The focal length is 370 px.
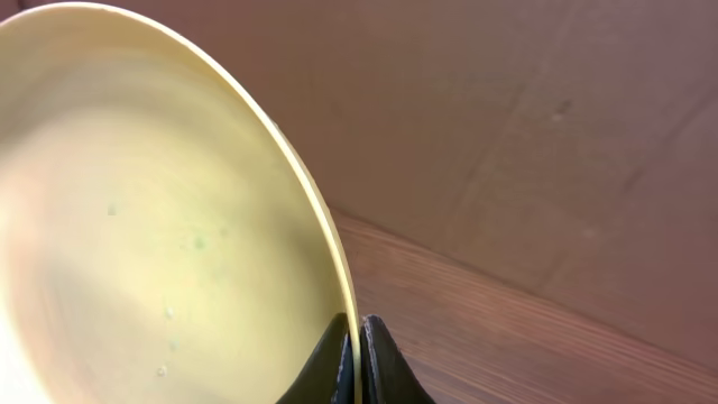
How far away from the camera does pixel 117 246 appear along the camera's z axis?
0.127 metres

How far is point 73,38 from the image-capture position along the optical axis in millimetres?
114

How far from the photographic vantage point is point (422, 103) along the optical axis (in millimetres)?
406

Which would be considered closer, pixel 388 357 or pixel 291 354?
pixel 388 357

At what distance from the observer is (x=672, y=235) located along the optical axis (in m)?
0.397

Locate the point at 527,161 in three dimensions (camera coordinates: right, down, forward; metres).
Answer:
(0.191, -0.044, 0.403)

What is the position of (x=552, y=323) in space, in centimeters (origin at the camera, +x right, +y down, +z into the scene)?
(24.1, 15.1, 44.3)

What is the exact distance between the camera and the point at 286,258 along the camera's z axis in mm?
109

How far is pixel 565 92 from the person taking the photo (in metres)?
0.351

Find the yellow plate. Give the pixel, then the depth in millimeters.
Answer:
(147, 225), 123 millimeters

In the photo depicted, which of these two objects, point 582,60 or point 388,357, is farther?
point 582,60

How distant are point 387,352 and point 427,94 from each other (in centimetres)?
36.6

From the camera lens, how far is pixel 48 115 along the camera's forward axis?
4.98 inches

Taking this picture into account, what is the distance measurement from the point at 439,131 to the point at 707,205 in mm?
281

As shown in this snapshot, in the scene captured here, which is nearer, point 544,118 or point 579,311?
point 544,118

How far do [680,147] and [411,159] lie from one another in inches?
10.42

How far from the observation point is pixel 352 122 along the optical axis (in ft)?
1.476

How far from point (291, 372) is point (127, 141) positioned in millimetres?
92
